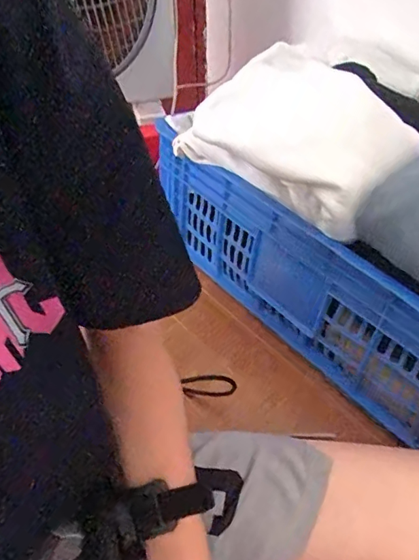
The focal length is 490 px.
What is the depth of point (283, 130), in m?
0.496
